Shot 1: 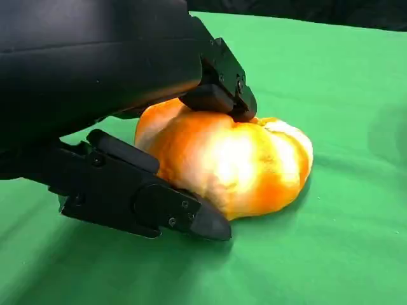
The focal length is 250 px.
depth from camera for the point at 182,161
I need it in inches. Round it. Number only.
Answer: 5
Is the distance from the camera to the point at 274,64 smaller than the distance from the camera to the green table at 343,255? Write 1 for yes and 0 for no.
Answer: 0
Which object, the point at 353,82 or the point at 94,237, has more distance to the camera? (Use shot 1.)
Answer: point at 353,82
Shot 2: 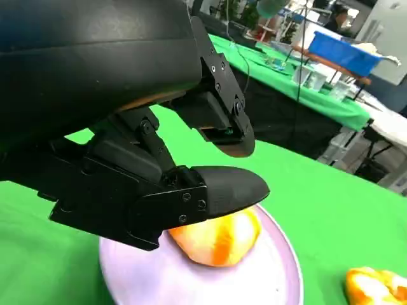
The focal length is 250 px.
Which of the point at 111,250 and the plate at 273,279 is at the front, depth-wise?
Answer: point at 111,250
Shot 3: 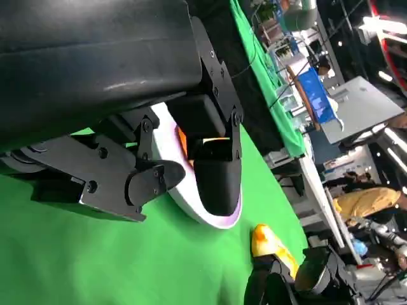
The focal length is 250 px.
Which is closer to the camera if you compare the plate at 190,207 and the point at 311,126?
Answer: plate at 190,207
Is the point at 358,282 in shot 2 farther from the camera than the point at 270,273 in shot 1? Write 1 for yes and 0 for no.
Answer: 1
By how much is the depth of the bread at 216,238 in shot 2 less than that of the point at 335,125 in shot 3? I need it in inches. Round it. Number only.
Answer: 44
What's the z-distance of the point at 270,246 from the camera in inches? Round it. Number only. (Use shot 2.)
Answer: 11
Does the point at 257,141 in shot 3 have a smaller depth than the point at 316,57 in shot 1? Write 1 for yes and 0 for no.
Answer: 0
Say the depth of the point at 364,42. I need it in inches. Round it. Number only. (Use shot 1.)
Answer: 14
